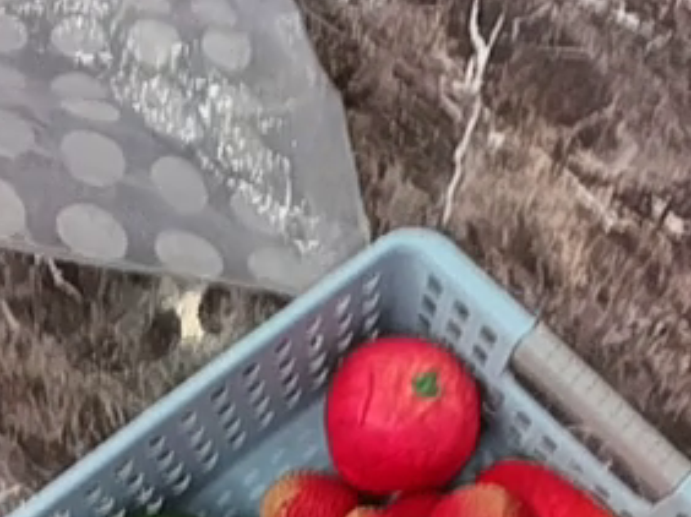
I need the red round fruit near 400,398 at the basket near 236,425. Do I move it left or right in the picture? Left
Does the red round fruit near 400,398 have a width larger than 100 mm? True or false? False
